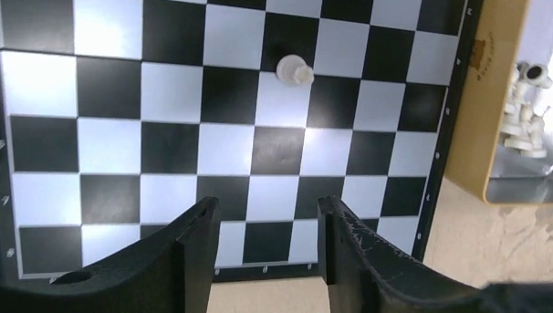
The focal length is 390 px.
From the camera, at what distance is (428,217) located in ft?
0.937

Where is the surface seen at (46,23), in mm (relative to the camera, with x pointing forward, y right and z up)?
(191, -111, 65)

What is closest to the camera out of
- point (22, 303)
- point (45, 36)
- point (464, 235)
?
point (22, 303)

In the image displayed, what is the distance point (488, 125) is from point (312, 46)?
0.121 m

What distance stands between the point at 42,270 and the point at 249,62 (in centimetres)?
16.8

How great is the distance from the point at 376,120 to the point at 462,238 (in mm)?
148

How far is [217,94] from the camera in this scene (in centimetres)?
22.0

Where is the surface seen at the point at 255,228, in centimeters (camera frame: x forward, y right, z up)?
(25.5, -1.3, -4.6)

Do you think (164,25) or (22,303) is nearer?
(22,303)

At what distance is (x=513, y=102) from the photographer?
269 millimetres

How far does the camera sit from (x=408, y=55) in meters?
0.238

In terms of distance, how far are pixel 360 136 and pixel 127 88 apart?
0.141 meters

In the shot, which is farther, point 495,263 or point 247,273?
point 495,263

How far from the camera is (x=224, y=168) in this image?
23.6 centimetres

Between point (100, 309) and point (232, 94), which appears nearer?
point (100, 309)

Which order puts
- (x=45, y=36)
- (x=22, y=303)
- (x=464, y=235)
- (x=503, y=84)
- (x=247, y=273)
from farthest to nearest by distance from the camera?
(x=464, y=235) → (x=247, y=273) → (x=503, y=84) → (x=45, y=36) → (x=22, y=303)

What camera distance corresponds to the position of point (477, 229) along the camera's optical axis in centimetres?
32.3

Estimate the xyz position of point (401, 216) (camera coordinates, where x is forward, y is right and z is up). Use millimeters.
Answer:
(279, 89, -43)

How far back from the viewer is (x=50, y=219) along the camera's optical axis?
224mm

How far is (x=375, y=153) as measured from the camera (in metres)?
0.256

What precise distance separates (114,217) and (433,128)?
20.8 centimetres

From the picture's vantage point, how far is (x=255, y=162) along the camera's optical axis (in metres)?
0.239

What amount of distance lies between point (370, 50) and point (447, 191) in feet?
0.454
